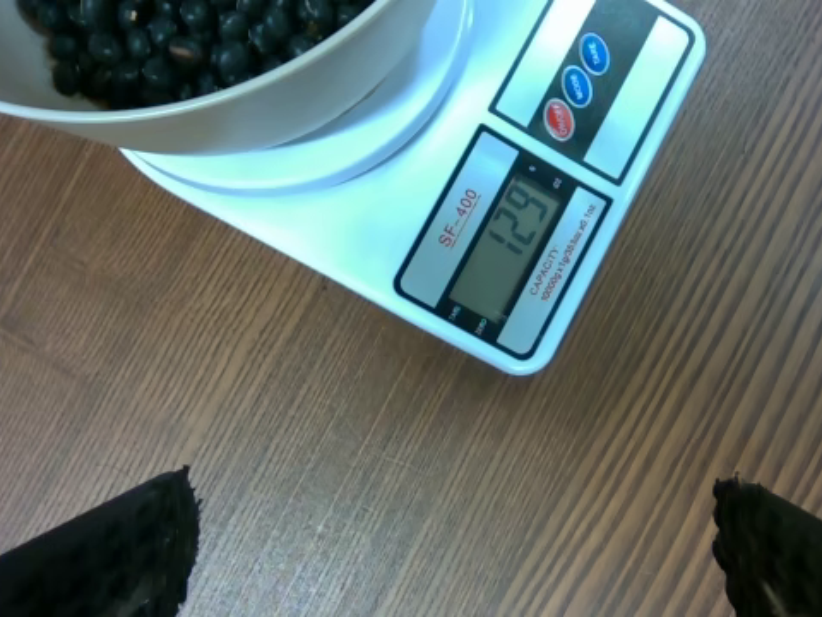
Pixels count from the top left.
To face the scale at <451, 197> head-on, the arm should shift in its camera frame up.
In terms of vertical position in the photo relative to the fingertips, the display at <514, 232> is further up.
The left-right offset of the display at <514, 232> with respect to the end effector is 1.7 cm right.
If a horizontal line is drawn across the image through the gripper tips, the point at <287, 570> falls below it.
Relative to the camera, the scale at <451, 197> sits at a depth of 19.8 cm.
